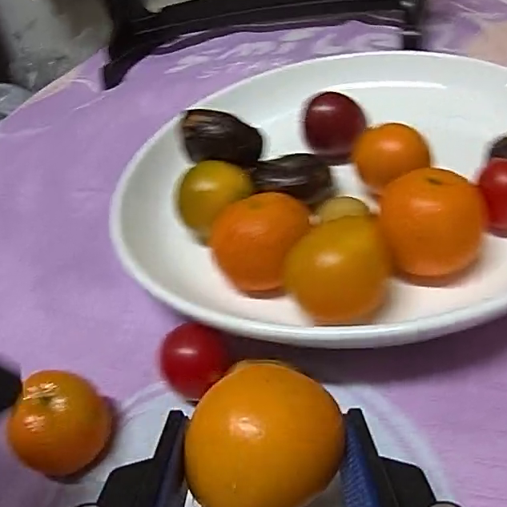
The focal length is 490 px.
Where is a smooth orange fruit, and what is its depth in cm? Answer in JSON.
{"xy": [263, 454], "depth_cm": 9.6}
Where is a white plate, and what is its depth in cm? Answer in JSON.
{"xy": [436, 97], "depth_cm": 28.9}
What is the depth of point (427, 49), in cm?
38.0
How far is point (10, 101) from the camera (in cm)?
106.2
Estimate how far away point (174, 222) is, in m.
0.259
